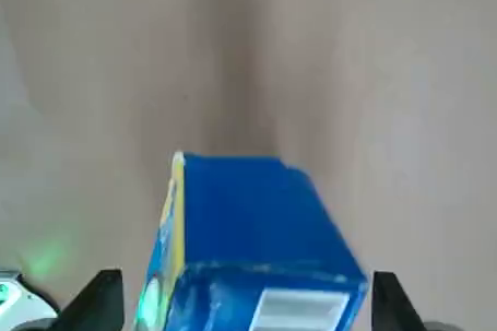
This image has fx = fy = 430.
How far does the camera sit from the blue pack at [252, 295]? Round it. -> 15 cm
